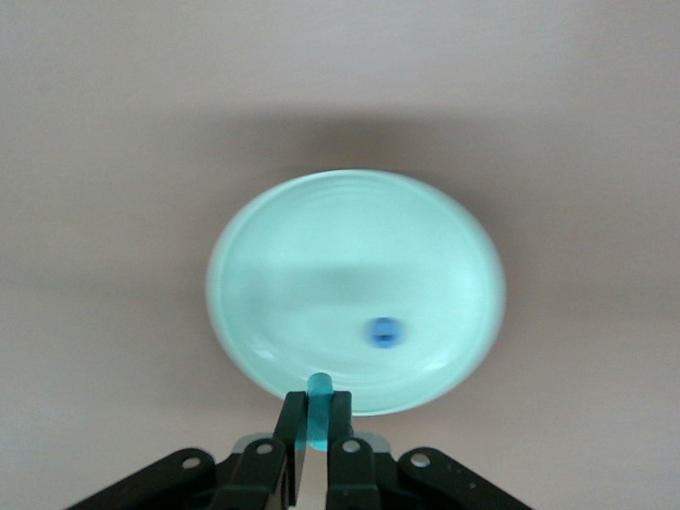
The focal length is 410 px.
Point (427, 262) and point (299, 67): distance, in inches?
6.0 in
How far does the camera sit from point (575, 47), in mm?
233 mm
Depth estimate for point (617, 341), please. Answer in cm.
31.7 cm
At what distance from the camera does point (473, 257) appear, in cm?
27.4 cm
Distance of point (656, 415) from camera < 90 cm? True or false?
True
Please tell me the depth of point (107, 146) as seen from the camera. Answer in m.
0.274 m
